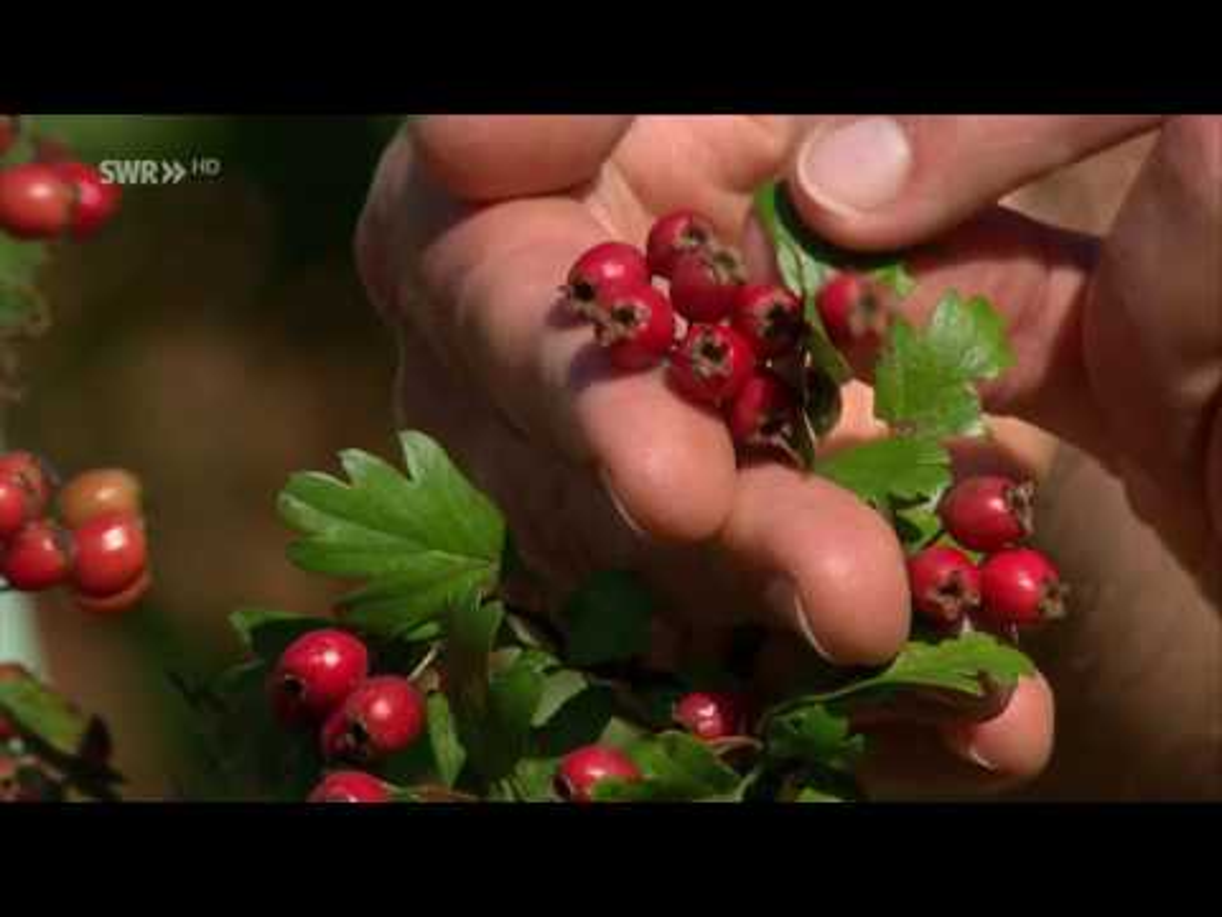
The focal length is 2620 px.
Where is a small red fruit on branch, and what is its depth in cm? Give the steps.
Pixel: (375, 722)
Opposite edges: (324, 752), (418, 694)
Apparent span = √((418 - 324)² + (752 - 694)²) = 110 px
Real span ≈ 1.2 cm
Distance = focal length × real span / apparent span = 2620 × 1.2 / 110 = 28.6 cm
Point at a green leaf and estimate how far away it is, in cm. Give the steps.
Pixel: (935, 671)
Opposite edges: (775, 709), (1022, 653)
Apparent span = √((1022 - 775)² + (709 - 653)²) = 253 px
Real span ≈ 2.6 cm
Distance = focal length × real span / apparent span = 2620 × 2.6 / 253 = 26.9 cm
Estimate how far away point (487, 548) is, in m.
0.28
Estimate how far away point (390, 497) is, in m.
0.28
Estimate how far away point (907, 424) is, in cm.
28.6
